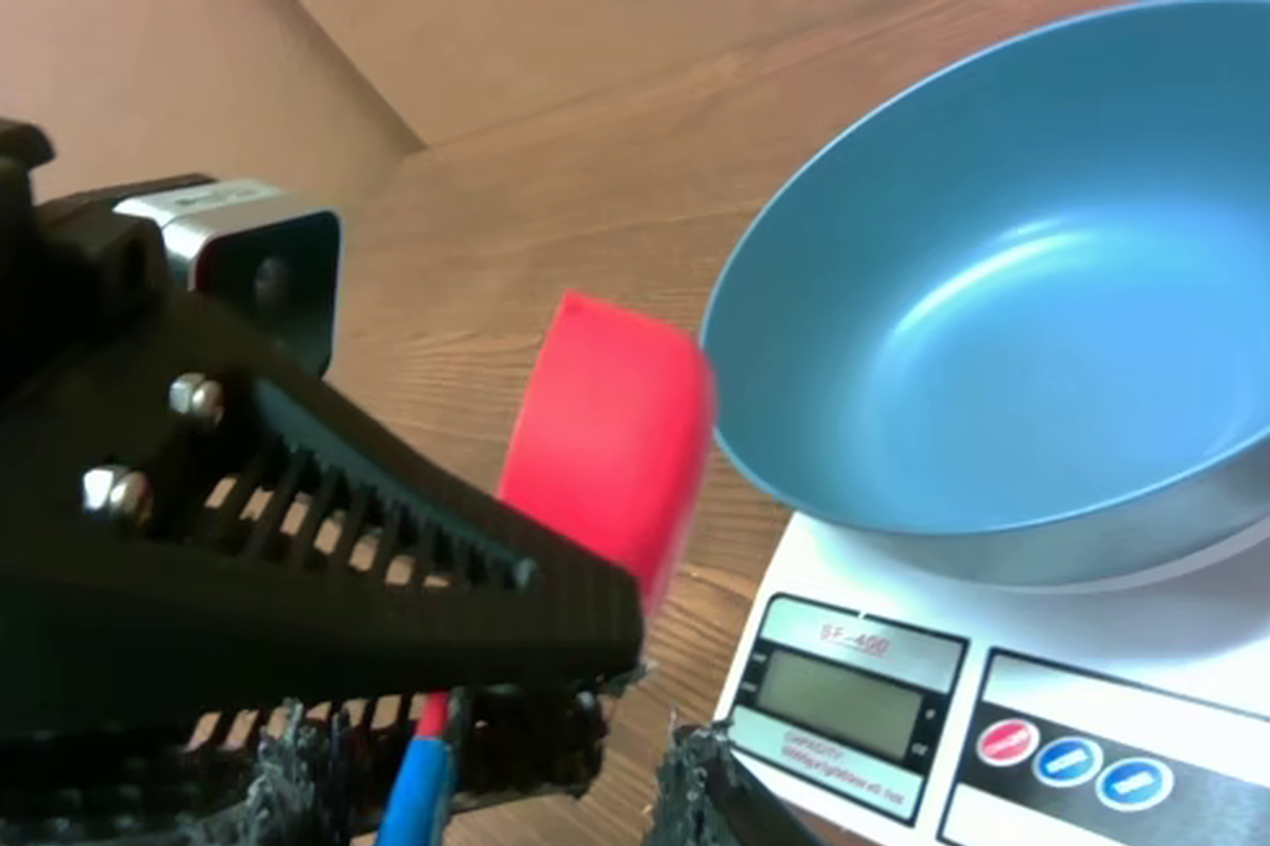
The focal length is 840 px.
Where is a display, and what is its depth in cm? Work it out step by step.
Pixel: (852, 705)
Opposite edges: (767, 674), (911, 728)
Size in pixels = √((911 - 767)² + (728 - 674)²) = 154 px
True size ≈ 4.8 cm
Distance = focal length · true size / size in pixels = 840 · 4.8 / 154 = 26.2 cm
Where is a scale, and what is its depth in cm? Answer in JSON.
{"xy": [1075, 744], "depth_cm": 21.1}
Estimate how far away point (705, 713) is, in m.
0.307
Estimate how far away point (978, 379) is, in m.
0.267
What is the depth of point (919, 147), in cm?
26.9
